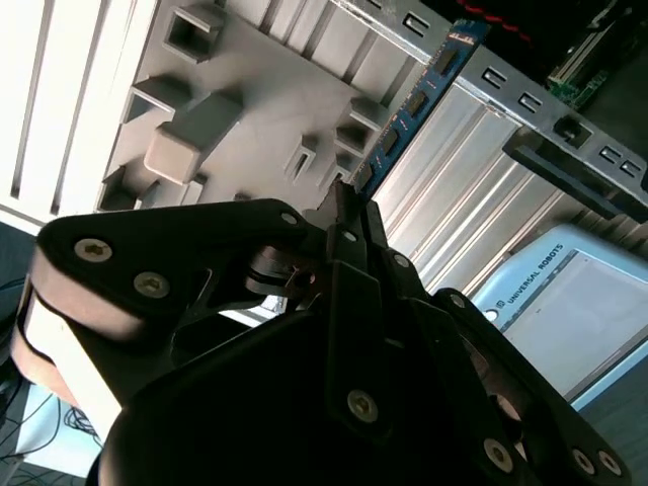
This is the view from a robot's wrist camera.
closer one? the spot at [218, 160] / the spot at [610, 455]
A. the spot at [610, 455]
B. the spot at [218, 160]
A
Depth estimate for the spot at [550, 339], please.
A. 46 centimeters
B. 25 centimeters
A
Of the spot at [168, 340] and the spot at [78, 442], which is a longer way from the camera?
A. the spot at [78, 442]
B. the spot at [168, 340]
A
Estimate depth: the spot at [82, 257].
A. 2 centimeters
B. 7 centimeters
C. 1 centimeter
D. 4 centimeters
B
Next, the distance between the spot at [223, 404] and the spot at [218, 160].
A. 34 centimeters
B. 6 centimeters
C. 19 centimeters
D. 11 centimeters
A
